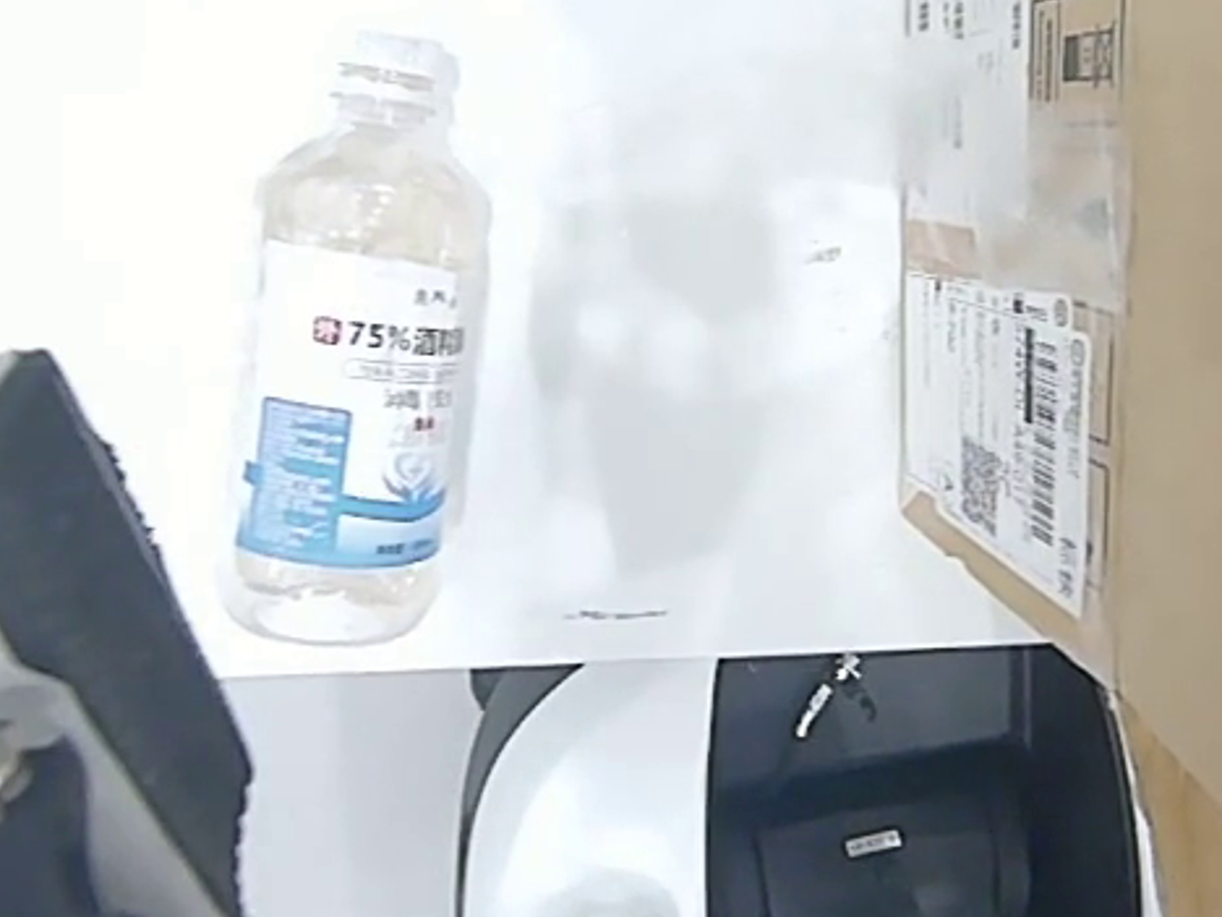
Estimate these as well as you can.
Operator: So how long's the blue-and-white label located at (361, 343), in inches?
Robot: roughly 3.5in
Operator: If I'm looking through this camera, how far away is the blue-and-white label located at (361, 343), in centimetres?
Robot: roughly 35.2cm
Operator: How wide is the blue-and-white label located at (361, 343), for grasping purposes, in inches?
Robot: roughly 2.2in
